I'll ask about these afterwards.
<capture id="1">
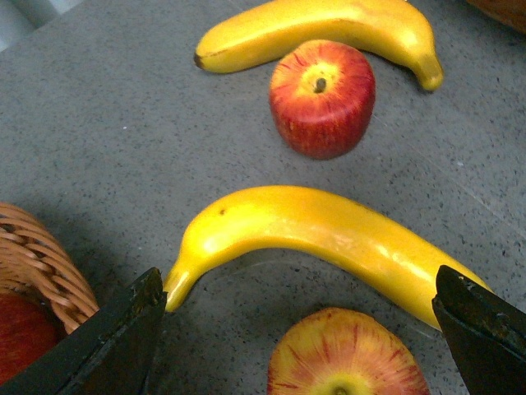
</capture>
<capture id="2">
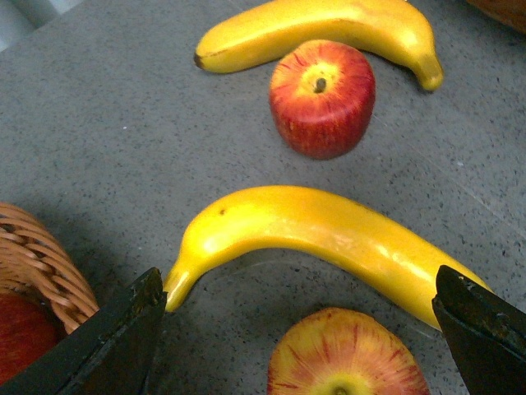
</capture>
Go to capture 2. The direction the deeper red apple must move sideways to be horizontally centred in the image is right.
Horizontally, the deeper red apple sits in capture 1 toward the left.
